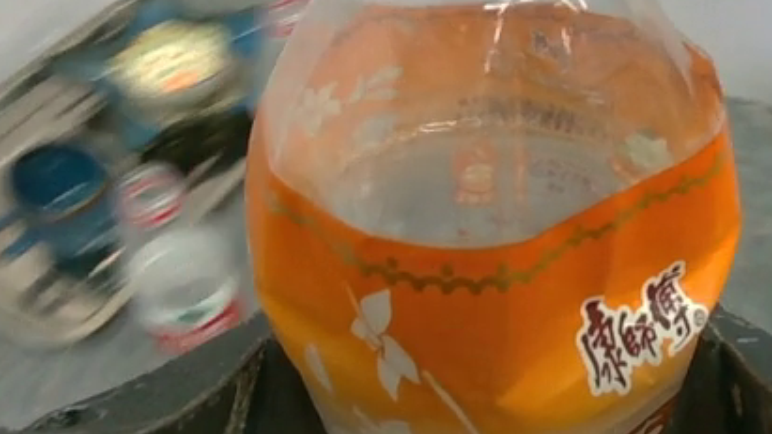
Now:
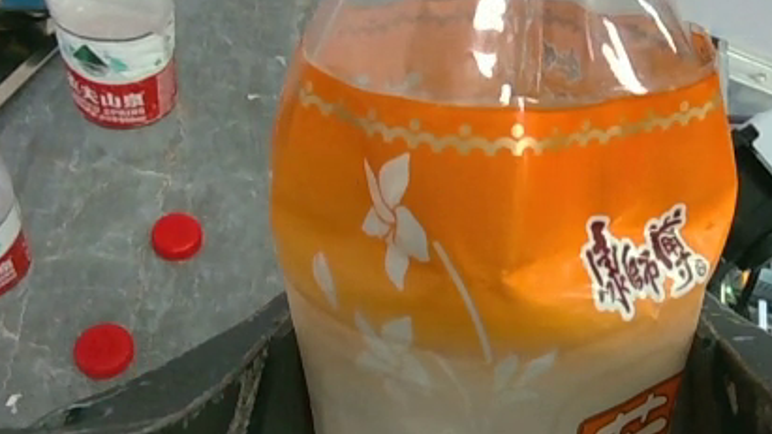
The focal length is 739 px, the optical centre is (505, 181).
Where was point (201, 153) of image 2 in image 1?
hidden
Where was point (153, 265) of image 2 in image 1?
hidden
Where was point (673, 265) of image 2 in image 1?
moved
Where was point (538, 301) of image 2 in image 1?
moved
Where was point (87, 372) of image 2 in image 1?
hidden
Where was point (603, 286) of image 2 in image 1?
moved
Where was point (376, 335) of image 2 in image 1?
moved
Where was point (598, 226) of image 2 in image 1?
moved
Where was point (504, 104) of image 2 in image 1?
moved
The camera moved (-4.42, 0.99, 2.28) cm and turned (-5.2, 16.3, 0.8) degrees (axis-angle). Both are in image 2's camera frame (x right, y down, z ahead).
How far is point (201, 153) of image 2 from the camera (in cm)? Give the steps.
Match in image 1: hidden, so can't triangulate
Depth by eye ≈ 54.0 cm
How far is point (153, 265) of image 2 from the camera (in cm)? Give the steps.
Match in image 1: hidden, so can't triangulate
Depth by eye ≈ 48.2 cm
